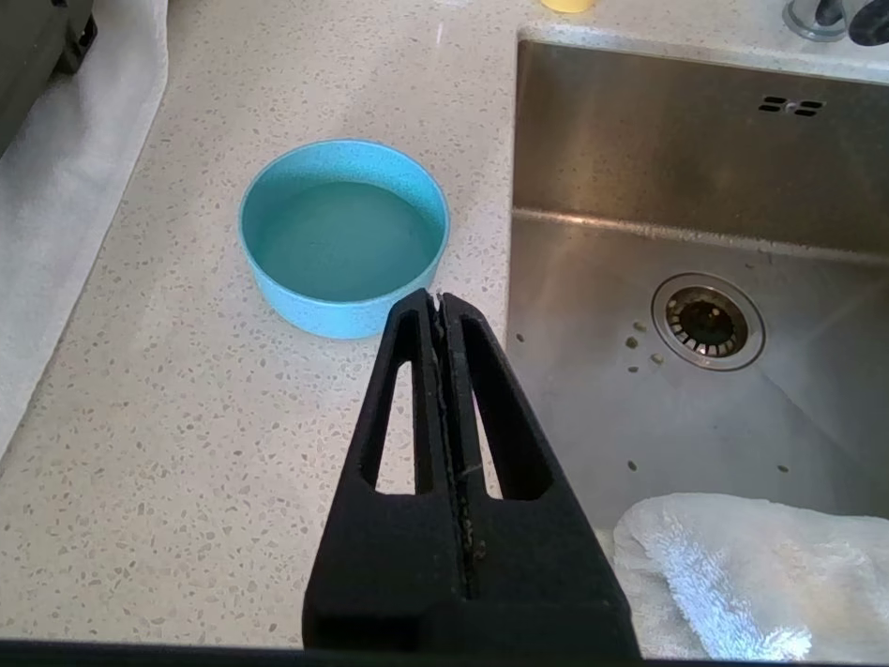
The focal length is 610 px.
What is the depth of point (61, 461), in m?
0.310
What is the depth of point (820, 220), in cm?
55.6
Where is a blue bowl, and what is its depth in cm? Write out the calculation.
Pixel: (344, 223)
Endpoints: (269, 303), (413, 159)
Apparent size = sqrt((413 - 269)**2 + (303 - 159)**2) = 204 px
Real size ~ 11.9 cm
Depth = focal length * real size / apparent size = 610 * 11.9 / 204 = 35.6 cm
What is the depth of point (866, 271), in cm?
57.6
